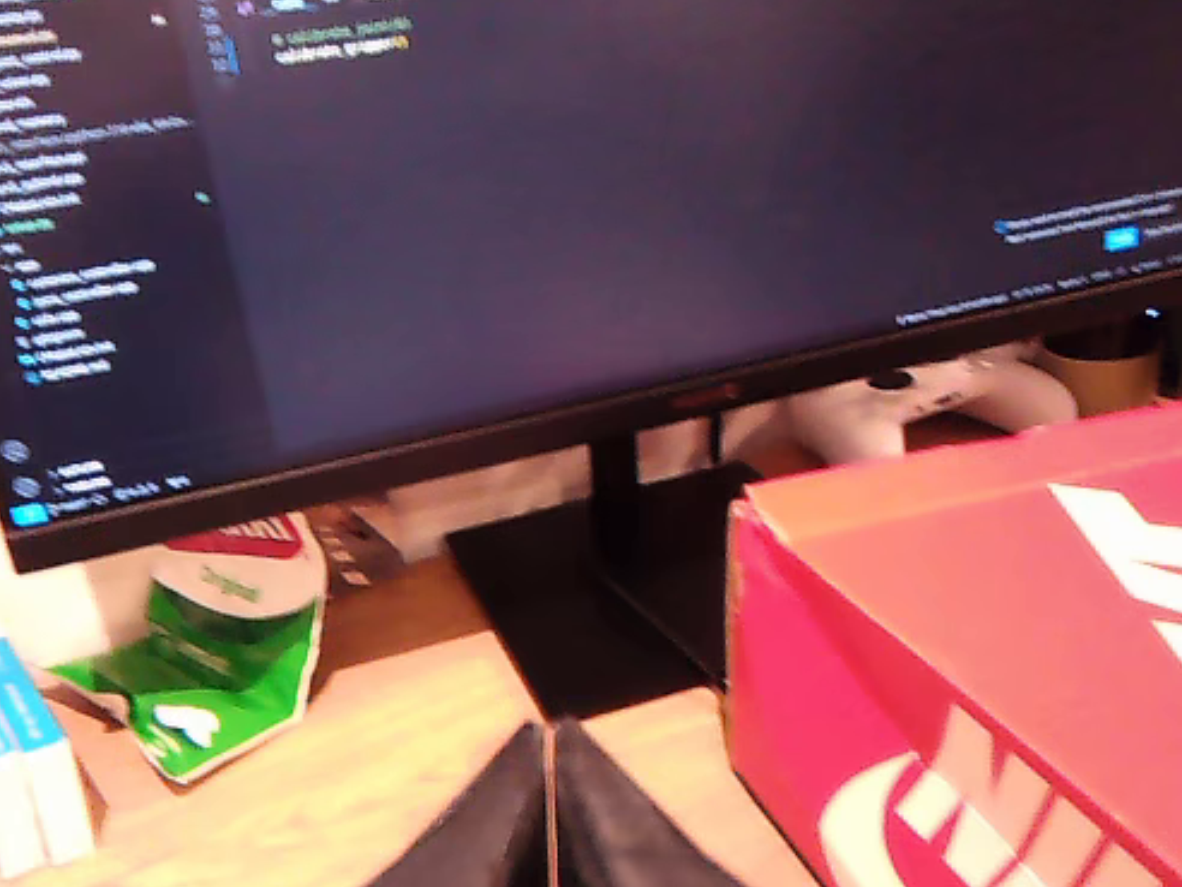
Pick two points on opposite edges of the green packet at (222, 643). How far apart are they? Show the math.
Physical size ≈ 11.3 cm
Endpoints: (137, 740), (316, 539)
Size in the image = √((316 − 137)² + (740 − 539)²) = 269 px
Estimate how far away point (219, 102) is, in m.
0.36
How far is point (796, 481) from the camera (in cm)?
37.6
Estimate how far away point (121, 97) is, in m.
0.35
